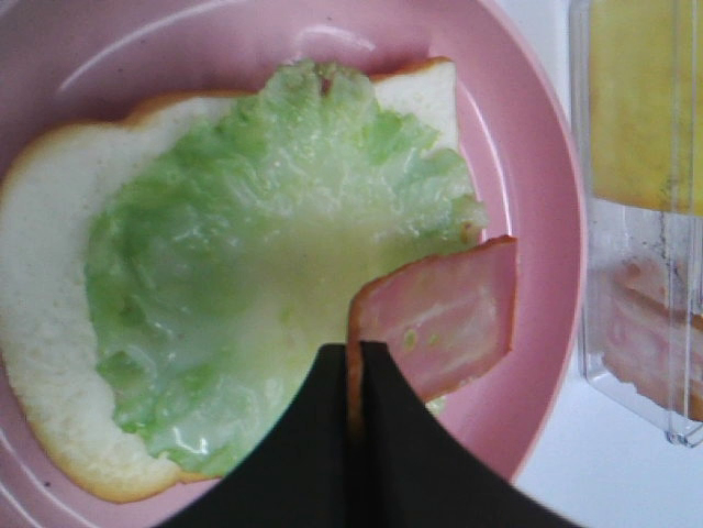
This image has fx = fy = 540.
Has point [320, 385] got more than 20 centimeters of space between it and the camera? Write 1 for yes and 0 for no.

0

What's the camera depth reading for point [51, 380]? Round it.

12 centimeters

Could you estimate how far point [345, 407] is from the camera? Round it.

9 centimeters

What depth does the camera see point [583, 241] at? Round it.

20 centimeters

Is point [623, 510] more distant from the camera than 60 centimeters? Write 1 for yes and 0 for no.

0

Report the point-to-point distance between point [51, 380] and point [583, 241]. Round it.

17 centimeters

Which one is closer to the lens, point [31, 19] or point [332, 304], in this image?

Point [31, 19]

